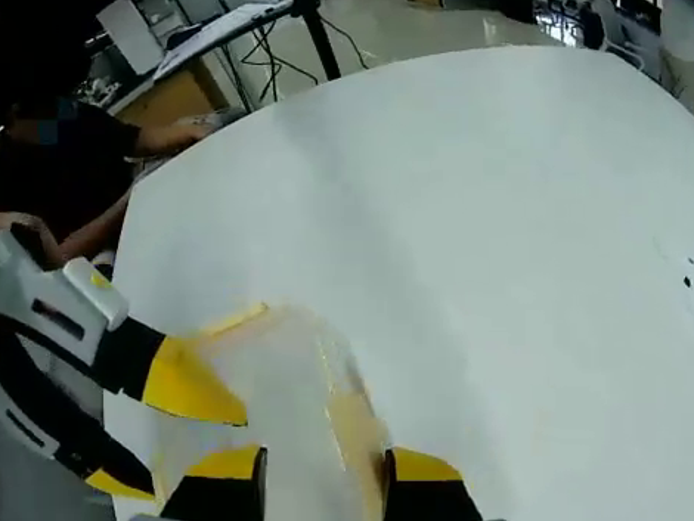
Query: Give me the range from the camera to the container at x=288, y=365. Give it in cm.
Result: 20.4 cm
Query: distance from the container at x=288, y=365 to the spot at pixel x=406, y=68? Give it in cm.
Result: 46.9 cm
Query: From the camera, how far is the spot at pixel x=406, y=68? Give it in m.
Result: 0.430 m
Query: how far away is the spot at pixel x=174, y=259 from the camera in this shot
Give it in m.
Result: 0.293 m
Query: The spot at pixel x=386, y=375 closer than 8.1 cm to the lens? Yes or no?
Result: No
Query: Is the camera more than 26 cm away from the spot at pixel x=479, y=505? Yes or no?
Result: No
